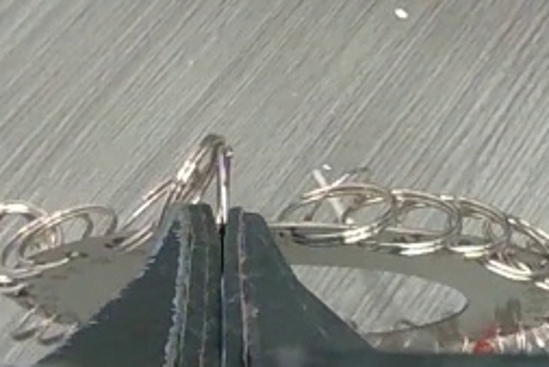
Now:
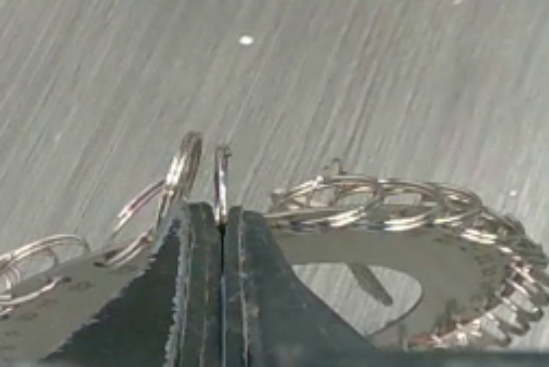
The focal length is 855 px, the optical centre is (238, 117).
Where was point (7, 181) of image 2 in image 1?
[131, 92]
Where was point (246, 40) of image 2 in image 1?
[401, 13]
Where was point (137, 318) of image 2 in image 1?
on the gripper
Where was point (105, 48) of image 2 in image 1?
out of view
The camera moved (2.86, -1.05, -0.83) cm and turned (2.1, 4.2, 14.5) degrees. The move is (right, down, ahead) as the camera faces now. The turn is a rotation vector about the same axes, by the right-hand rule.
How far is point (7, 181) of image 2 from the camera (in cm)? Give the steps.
Match in image 1: (131, 92)
Lens distortion: small
Without the rotation = (131, 92) rotated by (-2.1, -4.2, -14.5) degrees = (68, 159)
Shift in x = 68 - 7 = 61 px
Pixels from centre = 68 - 238 = -170 px
Depth = (focal length × move right - pixels from centre × move ahead) / shift = (855 × 2.86 - (-170) × (-0.83)) / 61 = (2445.3 - 141.1) / 61 = 2304.2 / 61 = 37.8 cm
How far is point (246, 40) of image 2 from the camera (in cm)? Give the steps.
Match in image 1: (401, 13)
Lens distortion: small
Without the rotation = (401, 13) rotated by (-2.1, -4.2, -14.5) degrees = (310, 16)
Shift in x = 310 - 246 = 64 px
Pixels from centre = 310 - 238 = 72 px
Depth = (focal length × move right - pixels from centre × move ahead) / shift = (855 × 2.86 - 72 × (-0.83)) / 64 = (2445.3 - (-59.76)) / 64 = 2505.06 / 64 = 39.1 cm
